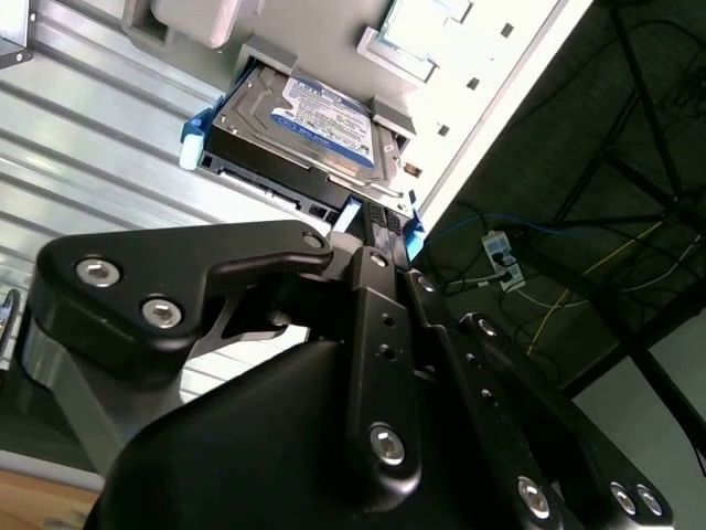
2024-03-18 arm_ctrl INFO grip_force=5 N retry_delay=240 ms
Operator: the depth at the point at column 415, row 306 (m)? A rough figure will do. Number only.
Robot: 0.12
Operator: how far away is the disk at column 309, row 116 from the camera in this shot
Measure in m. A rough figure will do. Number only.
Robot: 0.24
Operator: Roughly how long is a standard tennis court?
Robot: A standard tennis court is about 23.8 metres long.
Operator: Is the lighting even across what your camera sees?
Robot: No, the upper left is very bright while the right side is quite dark.
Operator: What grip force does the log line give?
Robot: The log line gives a grip force of 5 N.
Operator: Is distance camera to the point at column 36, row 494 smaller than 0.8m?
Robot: no
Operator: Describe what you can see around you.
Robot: A black gripper with silver bolts fills the lower part of the view, reaching toward a hard drive with a white and blue label. The drive sits among blue plastic parts near a ribbed, light grey surface and a pale panel. On the right is a dark area with a black frame, a power strip and several cables.
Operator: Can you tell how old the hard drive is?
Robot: No, I can't tell the hard drive's age from this view.
